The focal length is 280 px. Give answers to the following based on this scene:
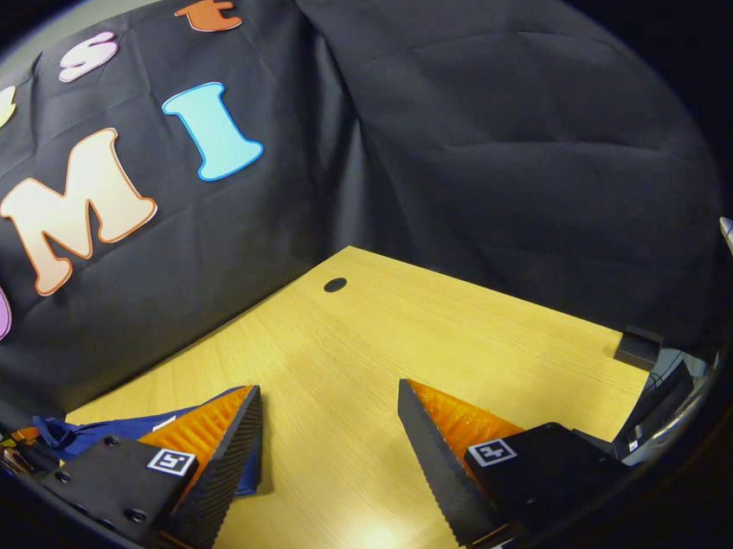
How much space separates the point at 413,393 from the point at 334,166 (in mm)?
811

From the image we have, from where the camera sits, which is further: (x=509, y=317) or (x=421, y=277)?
(x=421, y=277)

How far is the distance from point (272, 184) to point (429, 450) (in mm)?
709

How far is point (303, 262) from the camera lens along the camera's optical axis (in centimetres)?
78.3

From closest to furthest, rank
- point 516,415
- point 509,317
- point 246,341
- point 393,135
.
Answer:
1. point 516,415
2. point 509,317
3. point 246,341
4. point 393,135

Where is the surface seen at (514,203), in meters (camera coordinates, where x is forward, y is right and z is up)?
(0.684, 0.426, 0.221)

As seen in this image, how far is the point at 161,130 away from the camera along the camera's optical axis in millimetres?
445

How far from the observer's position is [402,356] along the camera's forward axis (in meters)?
0.414

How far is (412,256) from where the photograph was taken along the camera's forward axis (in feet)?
3.526

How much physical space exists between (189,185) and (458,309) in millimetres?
648

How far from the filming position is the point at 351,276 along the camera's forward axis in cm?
68.8

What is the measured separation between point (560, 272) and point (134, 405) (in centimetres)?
123.4

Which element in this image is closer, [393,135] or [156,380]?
[156,380]

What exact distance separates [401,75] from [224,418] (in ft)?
3.011

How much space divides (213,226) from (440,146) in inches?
26.55

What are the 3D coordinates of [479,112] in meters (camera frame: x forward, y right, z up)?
(0.573, 0.318, 0.475)

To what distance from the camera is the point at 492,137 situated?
0.598 m

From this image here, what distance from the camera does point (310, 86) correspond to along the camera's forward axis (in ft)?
2.198

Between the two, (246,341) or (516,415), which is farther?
(246,341)

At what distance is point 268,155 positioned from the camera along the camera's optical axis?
628mm

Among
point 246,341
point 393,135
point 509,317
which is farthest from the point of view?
point 393,135

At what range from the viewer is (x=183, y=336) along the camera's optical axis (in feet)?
1.938

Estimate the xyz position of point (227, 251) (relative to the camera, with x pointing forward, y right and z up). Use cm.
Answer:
(61.6, -33.9, 6.5)
